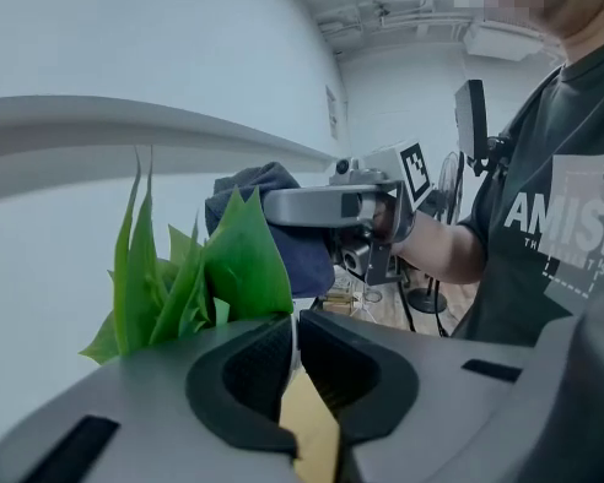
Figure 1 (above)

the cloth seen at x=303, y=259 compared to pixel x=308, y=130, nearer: The cloth seen at x=303, y=259
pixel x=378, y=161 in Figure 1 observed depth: 16.2 cm
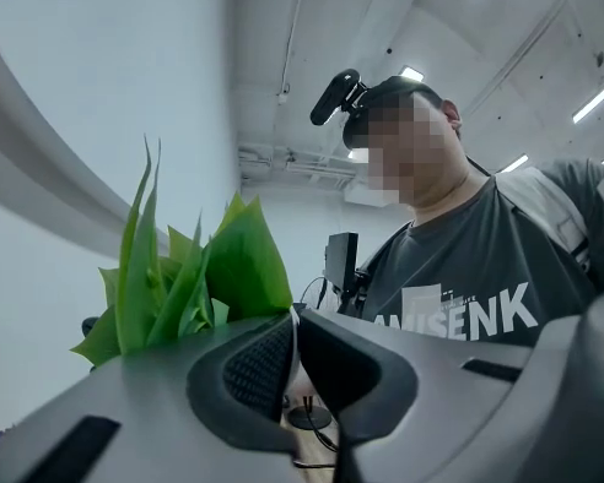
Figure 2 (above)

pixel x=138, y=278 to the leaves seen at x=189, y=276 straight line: 3.0 cm
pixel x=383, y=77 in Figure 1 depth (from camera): 169.2 cm
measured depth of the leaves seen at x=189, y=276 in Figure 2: 9.6 cm
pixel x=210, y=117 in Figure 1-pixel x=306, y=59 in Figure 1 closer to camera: Pixel x=210, y=117 in Figure 1
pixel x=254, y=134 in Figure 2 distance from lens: 207.1 cm
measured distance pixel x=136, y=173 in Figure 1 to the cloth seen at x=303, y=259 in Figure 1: 57.4 cm
